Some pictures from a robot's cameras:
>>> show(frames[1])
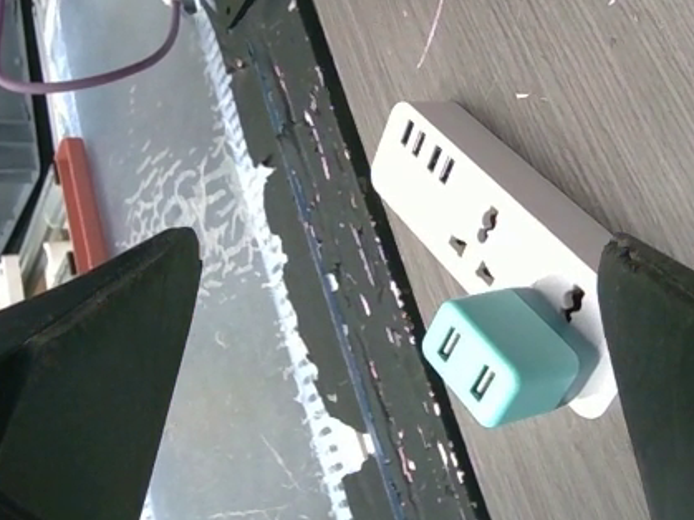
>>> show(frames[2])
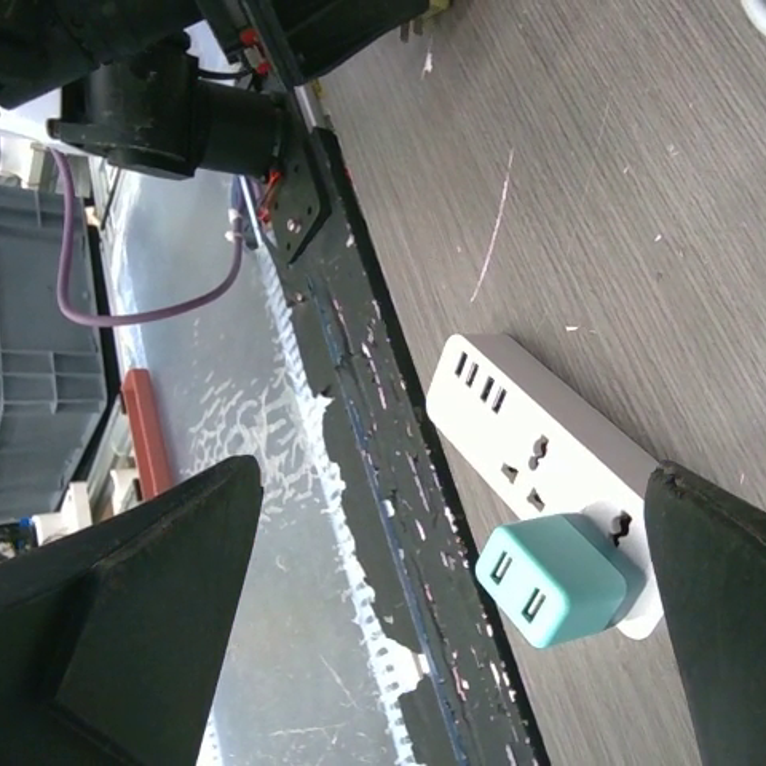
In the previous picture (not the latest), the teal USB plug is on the right.
